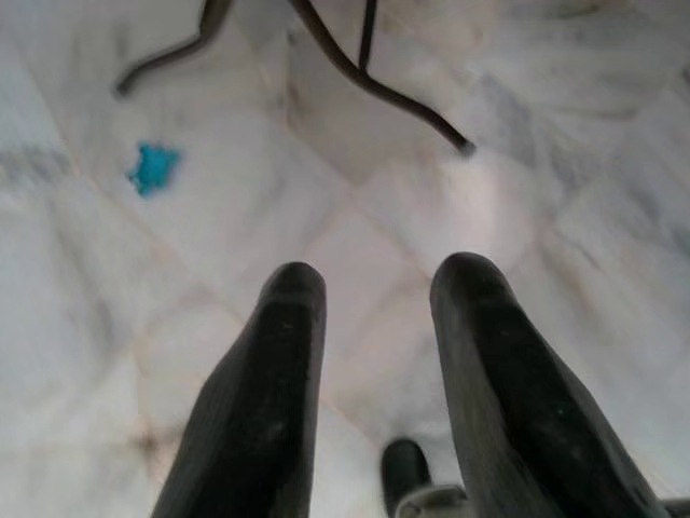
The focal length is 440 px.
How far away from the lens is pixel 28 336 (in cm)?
66.1

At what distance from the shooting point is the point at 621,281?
704 mm

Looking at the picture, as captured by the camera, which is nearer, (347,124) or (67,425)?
(67,425)

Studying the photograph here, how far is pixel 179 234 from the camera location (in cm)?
70.0

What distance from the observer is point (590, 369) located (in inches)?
26.34

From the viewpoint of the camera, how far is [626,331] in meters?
0.68

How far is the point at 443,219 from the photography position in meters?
0.72

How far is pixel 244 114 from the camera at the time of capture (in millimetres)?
771

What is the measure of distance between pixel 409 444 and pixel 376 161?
1.476 ft

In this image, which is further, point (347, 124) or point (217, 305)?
point (347, 124)

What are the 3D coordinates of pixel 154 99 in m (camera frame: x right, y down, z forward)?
(-0.355, -0.293, 0.778)

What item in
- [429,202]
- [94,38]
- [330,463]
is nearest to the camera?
[330,463]

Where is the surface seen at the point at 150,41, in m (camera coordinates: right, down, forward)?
(-0.384, -0.421, 0.821)

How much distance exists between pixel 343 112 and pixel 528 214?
0.36 metres

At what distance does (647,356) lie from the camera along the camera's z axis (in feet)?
2.22

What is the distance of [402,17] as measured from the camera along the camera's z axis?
2.756 feet

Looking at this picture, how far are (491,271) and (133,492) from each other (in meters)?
0.70

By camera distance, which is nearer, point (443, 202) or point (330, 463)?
point (330, 463)

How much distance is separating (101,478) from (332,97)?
70.5 centimetres

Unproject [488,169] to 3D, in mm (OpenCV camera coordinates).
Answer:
(237, -158, 748)

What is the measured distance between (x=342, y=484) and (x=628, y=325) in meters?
0.51

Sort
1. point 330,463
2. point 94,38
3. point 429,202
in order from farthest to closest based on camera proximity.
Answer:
point 94,38 > point 429,202 > point 330,463

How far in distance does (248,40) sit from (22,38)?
0.44 metres
